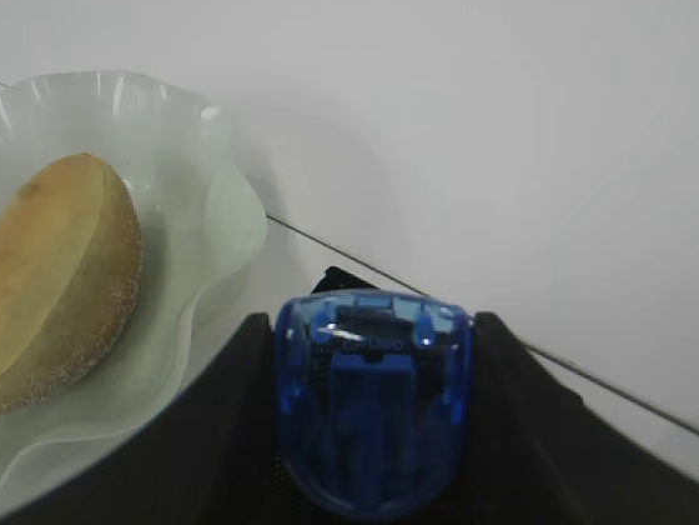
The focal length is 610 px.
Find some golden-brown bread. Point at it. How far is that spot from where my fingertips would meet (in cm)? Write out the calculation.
Where the fingertips would meet: at (367, 329), depth ~ 12.1 cm
Golden-brown bread: at (55, 265), depth ~ 25.3 cm
Ahead = object depth - fingertip depth = 25.3 - 12.1 = 13.2 cm
Right of the fingertips ~ -12.9 cm
Down from the fingertips ~ 0.1 cm
Straight-line distance = sqrt(ahead**2 + right**2 + down**2) = sqrt(13.2**2 + (-12.9)**2 + 0.1**2) = 18.5 cm
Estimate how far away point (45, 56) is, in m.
0.453
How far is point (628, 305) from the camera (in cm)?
26.4
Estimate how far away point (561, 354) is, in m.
0.255
